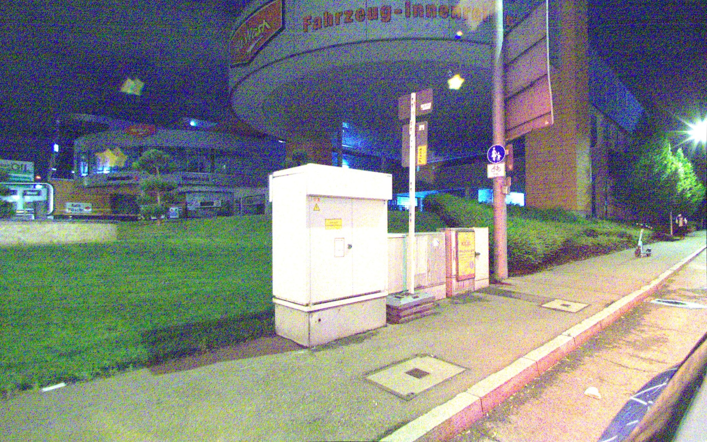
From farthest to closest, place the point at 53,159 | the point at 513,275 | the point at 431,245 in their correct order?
the point at 53,159
the point at 513,275
the point at 431,245

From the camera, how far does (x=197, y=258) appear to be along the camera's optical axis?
22.3 ft

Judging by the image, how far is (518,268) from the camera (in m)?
9.26

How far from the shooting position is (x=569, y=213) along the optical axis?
21198mm

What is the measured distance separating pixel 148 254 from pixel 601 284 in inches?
347

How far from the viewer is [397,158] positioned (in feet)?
193

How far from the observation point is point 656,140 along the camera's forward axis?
2851cm

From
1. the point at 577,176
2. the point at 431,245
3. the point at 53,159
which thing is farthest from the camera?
the point at 53,159

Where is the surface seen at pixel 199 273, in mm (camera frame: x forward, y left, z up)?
(5981, 2441, -886)

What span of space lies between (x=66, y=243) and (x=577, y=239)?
1706 centimetres

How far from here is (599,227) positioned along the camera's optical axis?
18.7 meters

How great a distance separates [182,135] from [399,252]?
49.4 meters

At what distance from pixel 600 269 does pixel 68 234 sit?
1230 centimetres

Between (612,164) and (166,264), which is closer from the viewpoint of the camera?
(166,264)

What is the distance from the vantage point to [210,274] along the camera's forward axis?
237 inches

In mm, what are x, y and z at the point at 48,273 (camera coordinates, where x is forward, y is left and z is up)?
(4964, 4080, -745)

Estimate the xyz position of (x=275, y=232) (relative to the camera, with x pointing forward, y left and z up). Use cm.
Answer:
(433, 86, -18)

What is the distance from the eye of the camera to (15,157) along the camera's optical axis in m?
49.3

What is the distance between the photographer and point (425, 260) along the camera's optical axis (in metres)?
5.93

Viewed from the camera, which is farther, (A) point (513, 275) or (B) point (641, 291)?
(A) point (513, 275)

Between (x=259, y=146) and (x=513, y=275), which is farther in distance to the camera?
(x=259, y=146)

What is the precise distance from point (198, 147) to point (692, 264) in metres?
49.2

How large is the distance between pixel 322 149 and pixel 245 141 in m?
12.7
